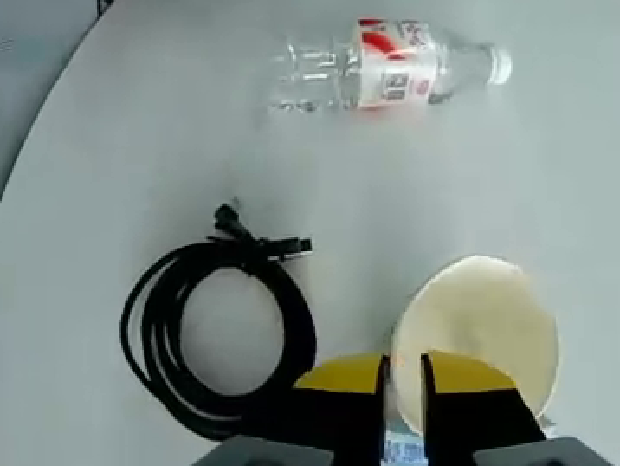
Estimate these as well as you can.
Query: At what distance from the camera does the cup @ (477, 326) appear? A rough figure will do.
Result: ~0.13 m
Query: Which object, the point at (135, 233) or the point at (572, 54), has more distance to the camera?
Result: the point at (572, 54)
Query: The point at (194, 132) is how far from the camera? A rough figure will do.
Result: ~0.24 m
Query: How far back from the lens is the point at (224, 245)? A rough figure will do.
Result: ~0.21 m
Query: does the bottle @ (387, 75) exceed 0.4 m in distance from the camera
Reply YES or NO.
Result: NO
